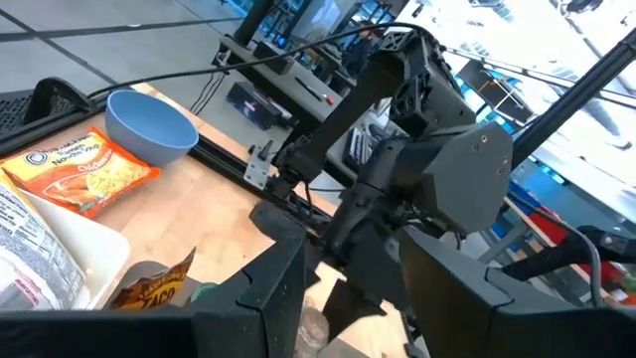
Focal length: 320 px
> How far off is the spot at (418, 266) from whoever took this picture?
approximately 8.9 cm
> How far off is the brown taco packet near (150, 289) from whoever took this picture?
approximately 26.8 cm
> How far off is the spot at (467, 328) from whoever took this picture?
approximately 6.6 cm
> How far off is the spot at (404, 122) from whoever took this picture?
approximately 27.8 cm
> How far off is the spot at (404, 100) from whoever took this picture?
approximately 28.7 cm
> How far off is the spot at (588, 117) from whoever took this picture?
approximately 395.8 cm
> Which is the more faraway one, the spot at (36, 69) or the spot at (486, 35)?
the spot at (486, 35)
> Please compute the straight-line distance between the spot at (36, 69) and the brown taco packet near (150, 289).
approximately 230.1 cm
